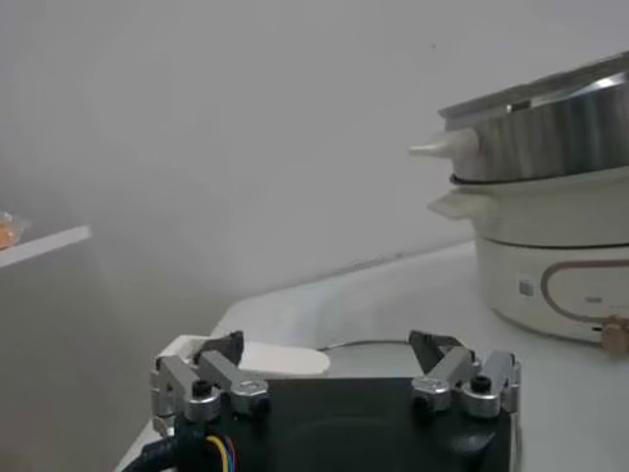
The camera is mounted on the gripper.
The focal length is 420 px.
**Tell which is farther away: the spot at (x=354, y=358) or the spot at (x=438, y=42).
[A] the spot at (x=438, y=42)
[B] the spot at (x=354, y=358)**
A

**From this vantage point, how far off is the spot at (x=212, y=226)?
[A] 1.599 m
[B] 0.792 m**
B

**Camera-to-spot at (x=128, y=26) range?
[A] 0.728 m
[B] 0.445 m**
A

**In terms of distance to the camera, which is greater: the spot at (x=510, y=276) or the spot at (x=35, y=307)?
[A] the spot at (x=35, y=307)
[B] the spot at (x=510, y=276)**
A

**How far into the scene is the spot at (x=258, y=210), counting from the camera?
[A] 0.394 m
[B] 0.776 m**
B

